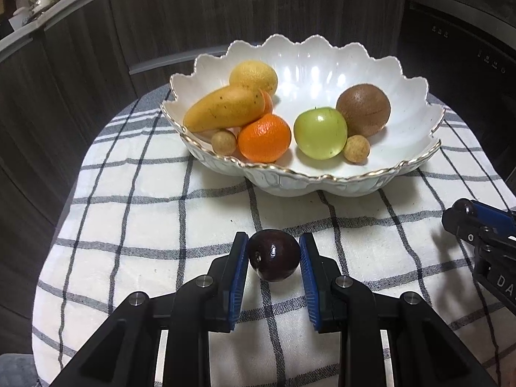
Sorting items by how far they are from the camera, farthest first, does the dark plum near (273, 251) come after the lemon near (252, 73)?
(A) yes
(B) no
A
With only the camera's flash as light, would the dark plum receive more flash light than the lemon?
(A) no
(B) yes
B
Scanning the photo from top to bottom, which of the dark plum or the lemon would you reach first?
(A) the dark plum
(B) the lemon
B
